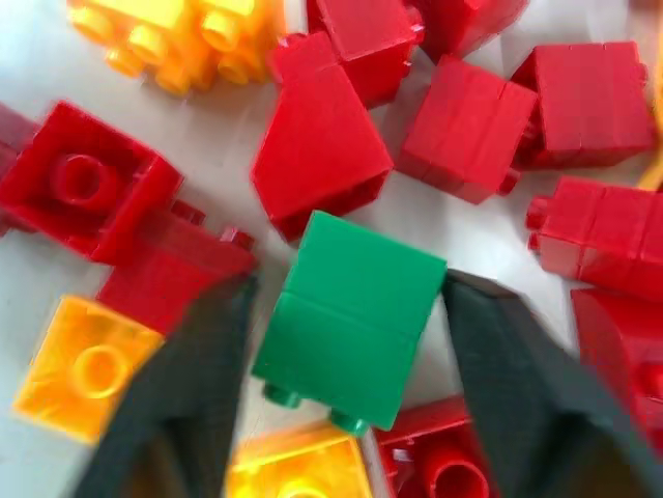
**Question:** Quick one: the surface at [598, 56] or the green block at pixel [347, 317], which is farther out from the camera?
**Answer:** surface at [598, 56]

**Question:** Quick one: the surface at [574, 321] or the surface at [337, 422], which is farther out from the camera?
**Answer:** surface at [574, 321]

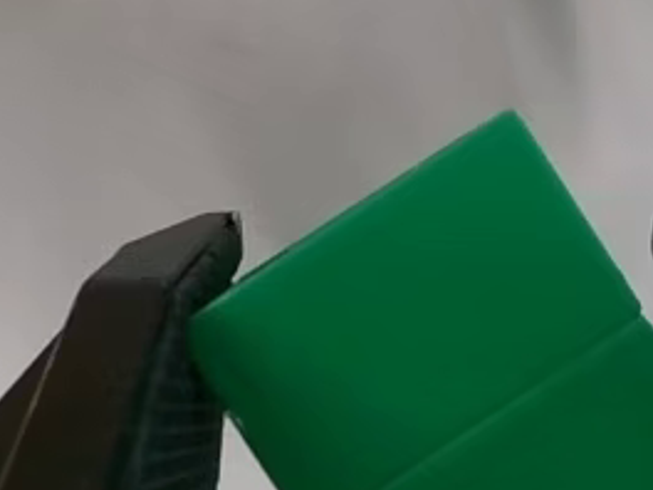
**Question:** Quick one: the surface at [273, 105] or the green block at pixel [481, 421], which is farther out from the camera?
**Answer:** surface at [273, 105]

